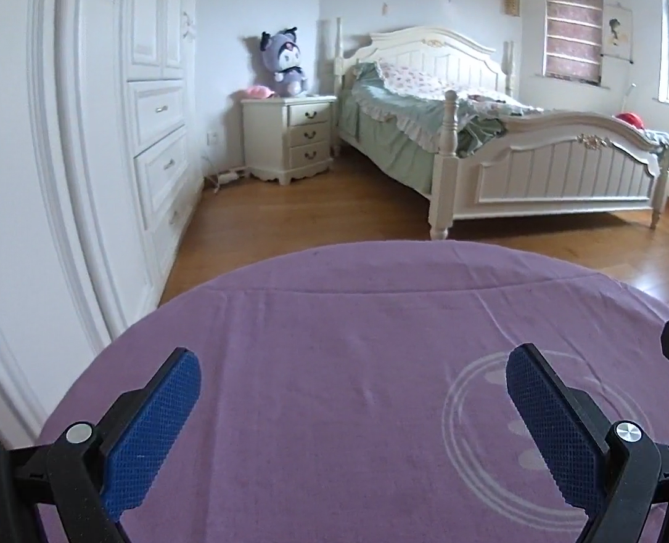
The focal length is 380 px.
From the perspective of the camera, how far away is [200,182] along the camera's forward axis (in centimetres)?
229.1

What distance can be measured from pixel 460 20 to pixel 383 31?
841 mm

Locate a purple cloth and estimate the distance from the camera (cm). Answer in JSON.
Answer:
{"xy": [347, 393], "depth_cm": 23.3}

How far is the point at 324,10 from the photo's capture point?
2788mm

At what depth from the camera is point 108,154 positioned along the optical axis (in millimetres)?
792

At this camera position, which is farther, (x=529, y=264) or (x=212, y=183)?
(x=212, y=183)

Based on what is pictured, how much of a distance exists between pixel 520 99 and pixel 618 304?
13.338 feet

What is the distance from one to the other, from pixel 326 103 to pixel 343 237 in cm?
139.7

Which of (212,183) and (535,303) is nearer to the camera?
(535,303)

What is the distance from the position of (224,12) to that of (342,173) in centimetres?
150.4

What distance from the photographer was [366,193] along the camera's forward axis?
2.41 meters

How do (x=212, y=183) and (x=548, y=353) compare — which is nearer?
(x=548, y=353)

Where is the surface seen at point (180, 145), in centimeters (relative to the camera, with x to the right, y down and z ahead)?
(-74.2, -59.4, 165.3)

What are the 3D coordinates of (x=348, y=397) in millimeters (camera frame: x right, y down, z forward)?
(8, 79, 231)

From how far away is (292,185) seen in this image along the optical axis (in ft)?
8.42

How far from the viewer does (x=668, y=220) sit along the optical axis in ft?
6.98

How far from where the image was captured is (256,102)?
2446 millimetres

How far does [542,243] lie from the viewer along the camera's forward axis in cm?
174.6
